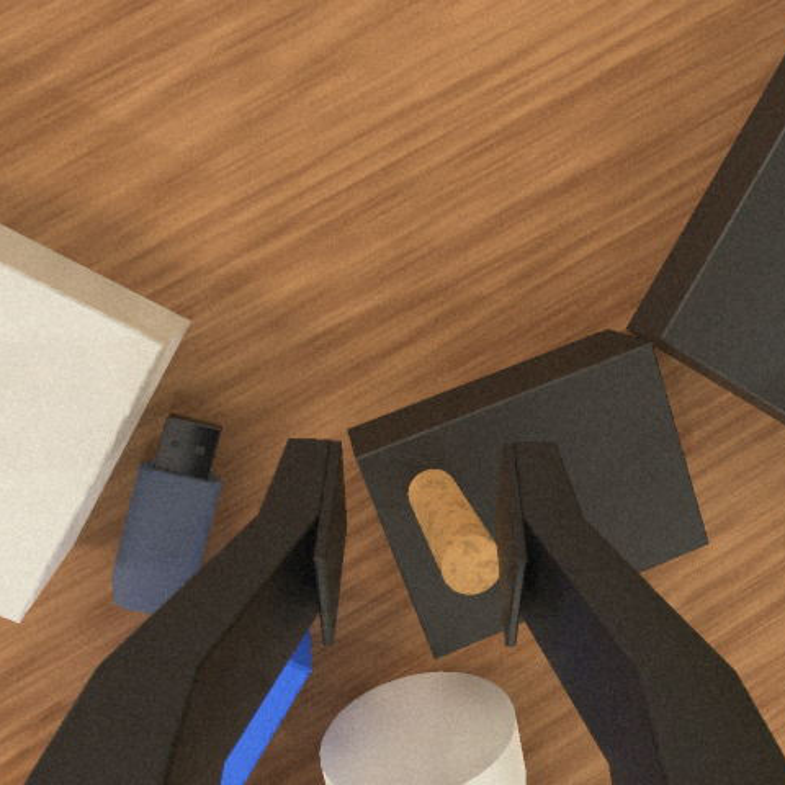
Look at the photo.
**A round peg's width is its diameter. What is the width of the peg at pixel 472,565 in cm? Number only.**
1

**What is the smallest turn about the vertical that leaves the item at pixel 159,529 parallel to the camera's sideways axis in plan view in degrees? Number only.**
74

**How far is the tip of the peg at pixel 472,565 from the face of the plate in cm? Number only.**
4

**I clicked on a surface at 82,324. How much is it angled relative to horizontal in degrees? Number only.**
0

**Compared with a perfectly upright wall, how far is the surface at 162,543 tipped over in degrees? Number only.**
90

